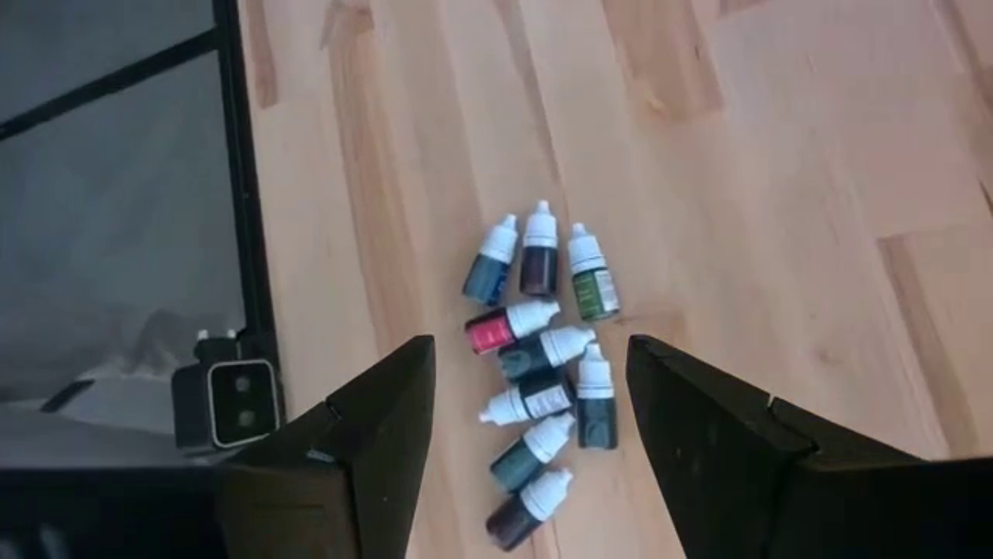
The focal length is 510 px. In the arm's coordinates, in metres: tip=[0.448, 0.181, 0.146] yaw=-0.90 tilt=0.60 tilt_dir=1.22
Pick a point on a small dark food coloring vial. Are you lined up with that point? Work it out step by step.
Small dark food coloring vial: pixel (484, 284)
Where the gripper would land, going straight down: (617, 353)
Error right in the image ≈ -0.062 m
Error up in the image ≈ 0.034 m
Image right, in the arm's axes = (cos(yaw), sin(yaw)) = (cos(-0.90), sin(-0.90)) = (0.622, -0.783)
Image up, in the arm's axes = (-sin(yaw), cos(yaw)) = (0.783, 0.622)
Move = error right × image right + error up × image up = -0.062 × (0.622, -0.783) + 0.034 × (0.783, 0.622) = (-0.012, 0.070) m
Goal = tip + move = (0.448, 0.181) + (-0.012, 0.070) = (0.436, 0.251) m
Distance to move = √((-0.012)² + 0.070²) = 0.071 m
Lined up (within 0.02 m)? 0.071 ≥ 0.02, so no
